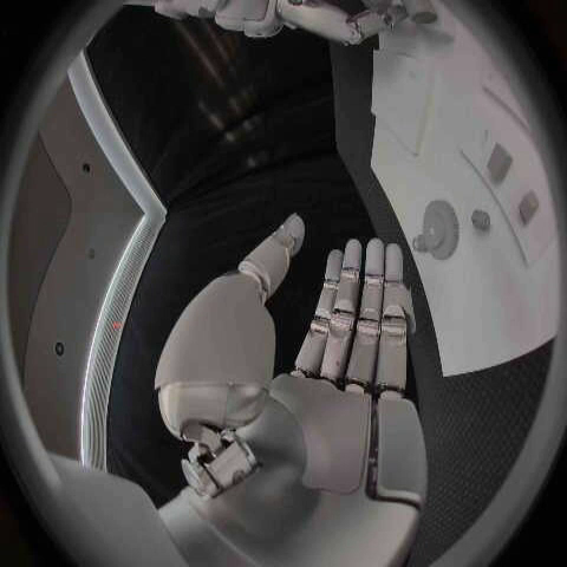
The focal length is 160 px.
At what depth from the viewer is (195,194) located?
1425mm

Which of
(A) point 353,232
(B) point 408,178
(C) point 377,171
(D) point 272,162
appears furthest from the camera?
(D) point 272,162

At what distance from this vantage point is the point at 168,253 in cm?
121.9

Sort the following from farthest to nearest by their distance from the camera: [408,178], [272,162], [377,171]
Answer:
[272,162], [377,171], [408,178]

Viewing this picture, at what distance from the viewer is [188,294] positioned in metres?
0.96

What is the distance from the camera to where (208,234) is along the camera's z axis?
1127 mm

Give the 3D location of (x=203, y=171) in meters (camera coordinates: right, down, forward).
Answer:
(-0.764, -0.835, 1.254)

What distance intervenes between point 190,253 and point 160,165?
0.94m

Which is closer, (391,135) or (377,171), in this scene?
(391,135)

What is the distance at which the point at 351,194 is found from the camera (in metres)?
0.94

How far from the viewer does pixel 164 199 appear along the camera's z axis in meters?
1.45

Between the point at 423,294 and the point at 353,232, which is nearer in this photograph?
the point at 423,294

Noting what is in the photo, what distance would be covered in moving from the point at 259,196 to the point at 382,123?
1.03 meters

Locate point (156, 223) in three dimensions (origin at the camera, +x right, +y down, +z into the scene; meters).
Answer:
(-1.485, -0.551, 1.454)

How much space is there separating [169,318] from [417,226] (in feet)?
4.18

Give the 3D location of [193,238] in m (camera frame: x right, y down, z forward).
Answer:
(-0.757, -0.299, 1.172)

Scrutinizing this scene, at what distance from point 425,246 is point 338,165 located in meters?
1.15

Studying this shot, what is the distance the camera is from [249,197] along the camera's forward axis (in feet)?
3.81

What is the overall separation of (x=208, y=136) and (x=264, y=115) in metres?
0.48

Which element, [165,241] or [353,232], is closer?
[353,232]

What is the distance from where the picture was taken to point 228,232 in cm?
107.1

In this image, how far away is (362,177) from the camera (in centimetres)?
40.9

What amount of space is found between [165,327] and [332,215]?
4.069ft
